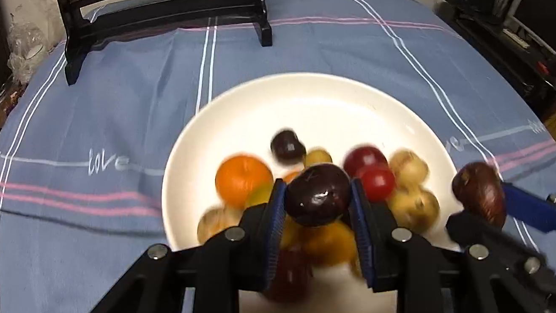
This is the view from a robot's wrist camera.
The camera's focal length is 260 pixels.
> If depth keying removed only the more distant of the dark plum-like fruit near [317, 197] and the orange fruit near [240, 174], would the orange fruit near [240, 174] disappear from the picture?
yes
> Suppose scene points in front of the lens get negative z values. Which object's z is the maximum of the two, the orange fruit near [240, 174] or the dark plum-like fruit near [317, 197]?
the dark plum-like fruit
